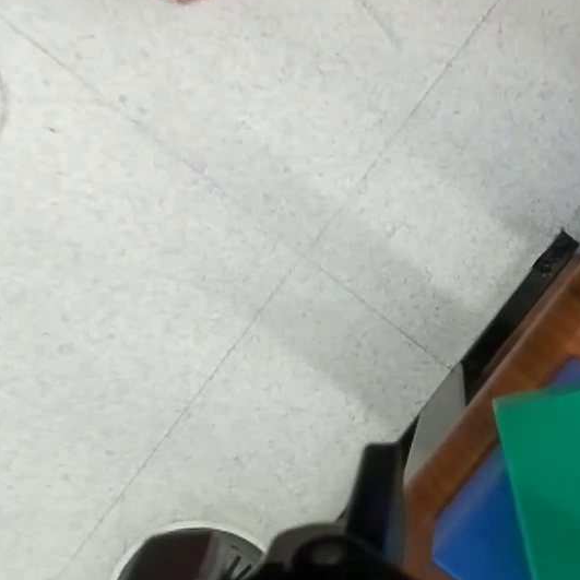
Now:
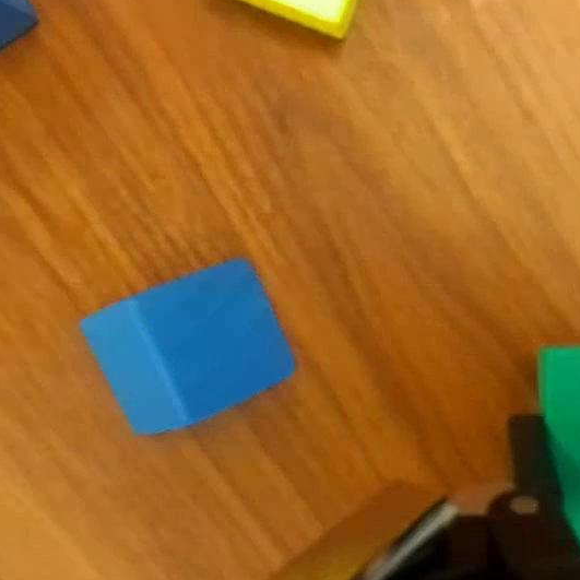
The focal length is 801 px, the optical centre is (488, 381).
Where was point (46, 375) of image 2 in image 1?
out of view
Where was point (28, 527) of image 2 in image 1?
out of view
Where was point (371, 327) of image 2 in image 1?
out of view
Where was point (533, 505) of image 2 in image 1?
on the gripper
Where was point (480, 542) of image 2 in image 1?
on the gripper
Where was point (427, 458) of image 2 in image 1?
out of view
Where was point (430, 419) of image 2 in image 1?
out of view
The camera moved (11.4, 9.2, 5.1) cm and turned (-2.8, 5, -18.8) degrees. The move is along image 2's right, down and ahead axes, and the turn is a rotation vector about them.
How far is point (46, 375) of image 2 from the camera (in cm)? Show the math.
Match in image 1: out of view, so can't triangulate
Estimated depth ~ 17.9 cm
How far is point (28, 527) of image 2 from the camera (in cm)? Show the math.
Match in image 1: out of view, so can't triangulate
Estimated depth ~ 18.5 cm
